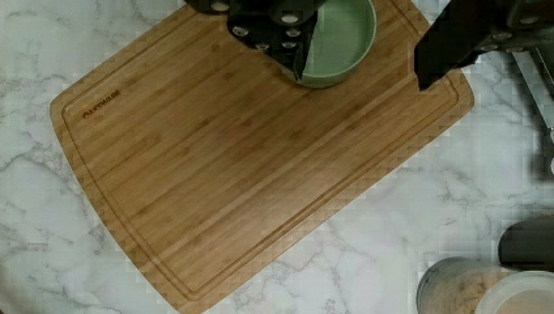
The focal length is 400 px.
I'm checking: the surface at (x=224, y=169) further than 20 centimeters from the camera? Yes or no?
yes
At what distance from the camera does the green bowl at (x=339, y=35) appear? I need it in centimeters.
45.2 centimeters
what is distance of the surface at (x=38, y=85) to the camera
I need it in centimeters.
47.7 centimeters
